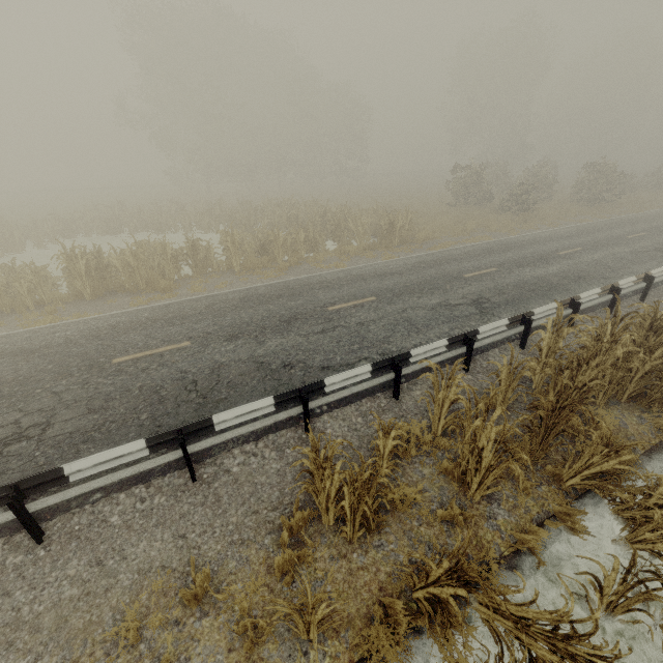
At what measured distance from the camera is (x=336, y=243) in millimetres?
19906

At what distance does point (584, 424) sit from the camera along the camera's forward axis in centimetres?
624

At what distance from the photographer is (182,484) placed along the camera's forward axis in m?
5.27

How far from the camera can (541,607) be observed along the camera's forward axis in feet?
14.2

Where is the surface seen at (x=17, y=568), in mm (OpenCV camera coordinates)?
(-4046, 3046, 4266)

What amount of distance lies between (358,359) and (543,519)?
4.44 m

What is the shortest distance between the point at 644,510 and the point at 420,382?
389cm

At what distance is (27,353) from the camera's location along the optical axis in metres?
8.44

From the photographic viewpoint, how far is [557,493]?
5125 mm

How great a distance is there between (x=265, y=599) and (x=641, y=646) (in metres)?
4.63

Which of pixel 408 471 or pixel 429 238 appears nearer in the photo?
pixel 408 471

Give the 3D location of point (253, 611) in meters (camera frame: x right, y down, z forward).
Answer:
(-0.90, 3.22, 3.81)

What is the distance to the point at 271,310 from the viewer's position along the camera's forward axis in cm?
1038

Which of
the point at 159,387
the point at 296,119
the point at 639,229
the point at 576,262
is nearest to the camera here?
the point at 159,387

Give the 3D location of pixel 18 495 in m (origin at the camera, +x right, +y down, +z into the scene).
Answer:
(-4.01, 2.10, 4.25)

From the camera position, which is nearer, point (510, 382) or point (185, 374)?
point (510, 382)

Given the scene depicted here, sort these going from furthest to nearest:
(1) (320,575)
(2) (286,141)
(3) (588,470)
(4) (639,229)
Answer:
(2) (286,141) → (4) (639,229) → (3) (588,470) → (1) (320,575)

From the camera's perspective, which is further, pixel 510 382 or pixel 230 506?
pixel 510 382
